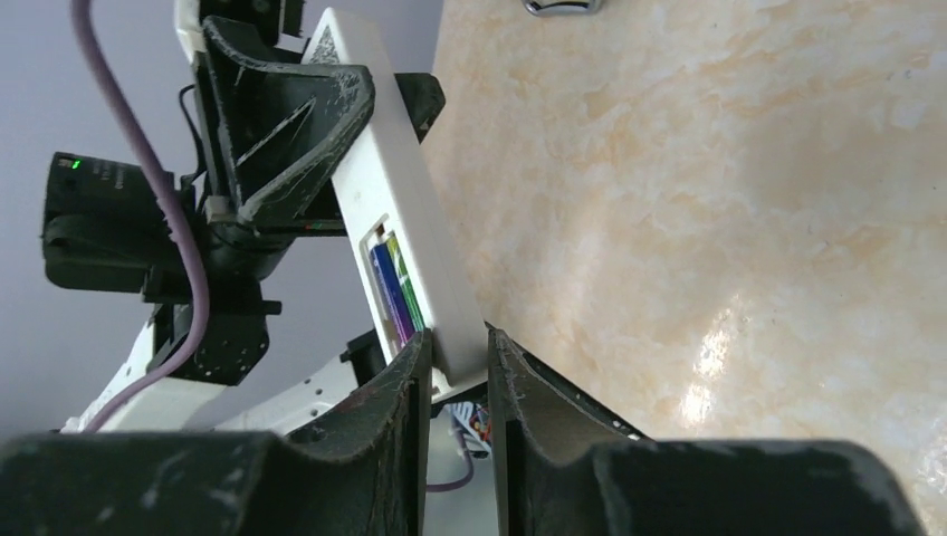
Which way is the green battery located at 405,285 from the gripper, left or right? left
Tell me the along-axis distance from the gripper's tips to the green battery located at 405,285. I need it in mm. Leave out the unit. 16
